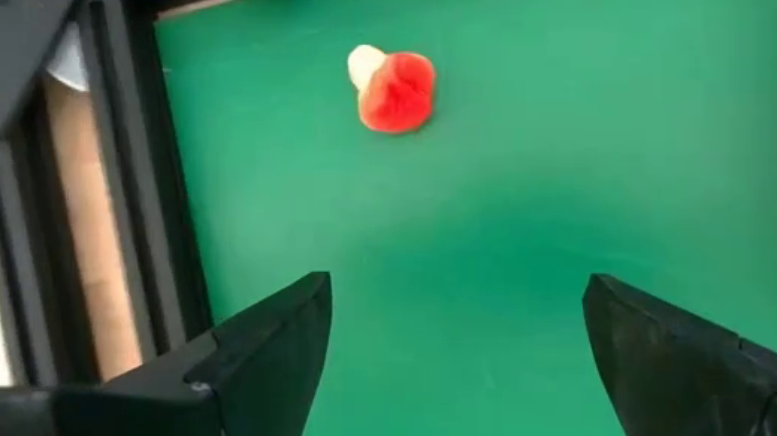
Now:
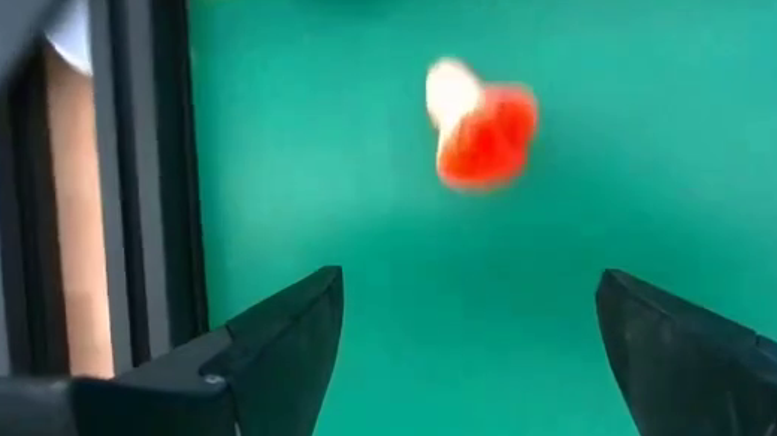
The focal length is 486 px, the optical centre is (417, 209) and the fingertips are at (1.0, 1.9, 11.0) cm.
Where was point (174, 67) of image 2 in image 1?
[152, 83]
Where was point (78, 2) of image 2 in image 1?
[70, 40]
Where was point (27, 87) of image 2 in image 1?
[35, 113]
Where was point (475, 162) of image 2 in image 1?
[389, 109]
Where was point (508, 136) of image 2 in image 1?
[411, 85]
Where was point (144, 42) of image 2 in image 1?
[126, 63]
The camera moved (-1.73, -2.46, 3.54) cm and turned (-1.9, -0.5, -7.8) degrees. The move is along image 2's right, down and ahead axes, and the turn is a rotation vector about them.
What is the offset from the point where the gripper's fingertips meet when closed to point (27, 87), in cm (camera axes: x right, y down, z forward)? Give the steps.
In image 1: (35, 113)
Lens distortion: small
With the camera's turn undone = (35, 113) rotated by (1.9, 0.5, 7.8) degrees = (56, 46)
Disparity in y = 46 − 87 = -41 px
Pixels from centre = 46 − 209 = -163 px
Depth = (focal length × move down − pixels from centre × move ahead) ÷ disparity = (486 × (-2.46) − (-163) × 3.54) ÷ (-41) = (-1195.56 − (-577.02)) ÷ (-41) = -618.54 ÷ (-41) = 15.1 cm
Right of the camera ≈ -12.3 cm
Down from the camera ≈ -3.9 cm
Offset = (right, down, depth) − fingertips = (-12.3, -3.9, 15.1) − (1.0, 1.9, 11.0) = (-13.3, -5.8, 4.1) cm
Would the fingertips close on that exact spot? no
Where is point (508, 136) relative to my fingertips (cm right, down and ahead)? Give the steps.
In image 1: (411, 85)
Lens distortion: small
With the camera's turn undone = (411, 85) rotated by (1.9, 0.5, 7.8) degrees = (433, 68)
Disparity in x = 433 − 508 = -75 px
Pixels from centre = 433 − 417 = 16 px
Depth = (focal length × move right − pixels from centre × move ahead) ÷ disparity = (486 × (-1.73) − 16 × 3.54) ÷ (-75) = (-840.78 − 56.64) ÷ (-75) = -897.42 ÷ (-75) = 12.0 cm
Right of the camera = (x − centre x) × depth ÷ focal length = (508 − 417) × 12.0 ÷ 486 = 2.2 cm
Down from the camera = (y − centre y) × depth ÷ focal length = (136 − 209) × 12.0 ÷ 486 = -1.8 cm
Offset = (right, down, depth) − fingertips = (2.2, -1.8, 12.0) − (1.0, 1.9, 11.0) = (1.2, -3.7, 1.0) cm
Would the fingertips close on that exact spot? no
